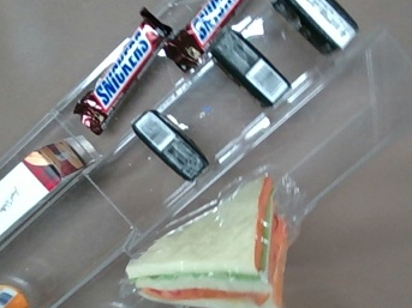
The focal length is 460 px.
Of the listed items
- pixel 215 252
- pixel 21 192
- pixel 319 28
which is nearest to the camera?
pixel 215 252

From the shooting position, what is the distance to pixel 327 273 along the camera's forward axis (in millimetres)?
556

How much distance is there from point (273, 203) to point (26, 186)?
0.239 m

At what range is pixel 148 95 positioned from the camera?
53.7cm

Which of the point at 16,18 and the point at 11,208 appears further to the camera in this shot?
the point at 16,18

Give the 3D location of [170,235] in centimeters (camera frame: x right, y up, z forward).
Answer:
(-3.0, -6.9, 38.7)

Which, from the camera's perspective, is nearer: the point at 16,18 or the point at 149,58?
the point at 149,58

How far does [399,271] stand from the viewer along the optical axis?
55.1 centimetres

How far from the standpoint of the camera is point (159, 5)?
537mm

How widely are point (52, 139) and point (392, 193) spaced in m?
0.407

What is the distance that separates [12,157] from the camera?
1.827 feet

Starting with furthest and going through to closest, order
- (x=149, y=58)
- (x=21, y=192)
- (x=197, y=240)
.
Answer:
(x=149, y=58) > (x=21, y=192) > (x=197, y=240)

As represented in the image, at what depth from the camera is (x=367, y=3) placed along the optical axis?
1.733 feet

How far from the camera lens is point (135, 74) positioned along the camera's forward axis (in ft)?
1.629

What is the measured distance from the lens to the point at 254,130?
536 millimetres

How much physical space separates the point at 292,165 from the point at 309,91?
8.9cm

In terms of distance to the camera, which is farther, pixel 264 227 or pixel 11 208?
pixel 11 208

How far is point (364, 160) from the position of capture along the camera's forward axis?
539 mm

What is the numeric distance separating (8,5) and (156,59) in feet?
0.599

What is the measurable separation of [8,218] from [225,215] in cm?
22.8

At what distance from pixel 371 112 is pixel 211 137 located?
0.185m

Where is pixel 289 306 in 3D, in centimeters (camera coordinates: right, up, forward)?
(10.5, -19.0, 56.1)

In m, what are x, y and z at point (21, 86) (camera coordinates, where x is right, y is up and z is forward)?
(-0.216, 0.078, 0.551)
